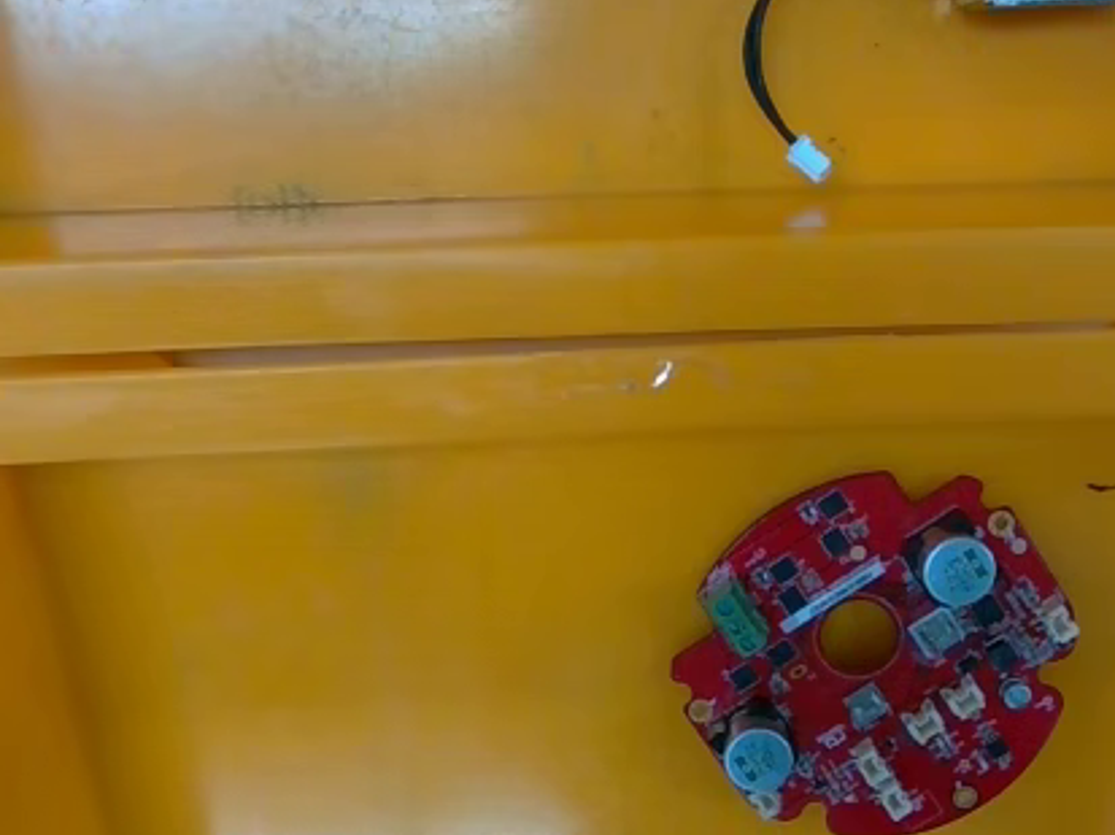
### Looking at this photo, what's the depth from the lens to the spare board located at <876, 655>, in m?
Its depth is about 0.260 metres.

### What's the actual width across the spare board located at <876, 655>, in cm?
Somewhere near 9.0 centimetres.

